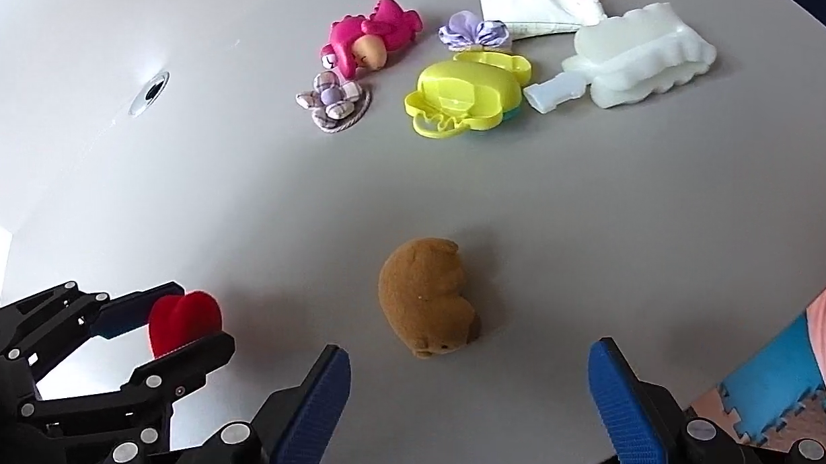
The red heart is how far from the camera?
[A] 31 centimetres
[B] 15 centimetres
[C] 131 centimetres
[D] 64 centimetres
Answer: B
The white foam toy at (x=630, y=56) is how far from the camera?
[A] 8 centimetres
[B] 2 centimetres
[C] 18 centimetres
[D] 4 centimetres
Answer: C
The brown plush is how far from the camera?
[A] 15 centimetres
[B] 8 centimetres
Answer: A
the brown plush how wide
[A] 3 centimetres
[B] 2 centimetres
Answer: A
